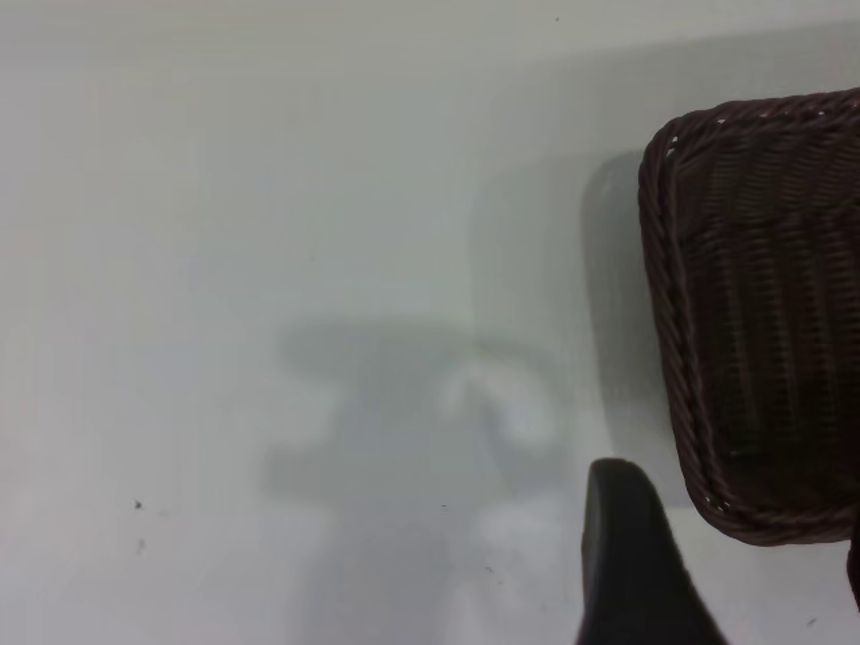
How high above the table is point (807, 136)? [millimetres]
81 mm
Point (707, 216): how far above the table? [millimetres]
19 mm
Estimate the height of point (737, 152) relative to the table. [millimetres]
78 mm
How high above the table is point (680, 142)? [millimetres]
105 mm
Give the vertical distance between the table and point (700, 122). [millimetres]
104 mm
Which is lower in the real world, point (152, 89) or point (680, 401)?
Point (152, 89)
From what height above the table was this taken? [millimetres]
465 mm
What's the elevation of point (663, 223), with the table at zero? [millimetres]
105 mm
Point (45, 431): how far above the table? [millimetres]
0 mm
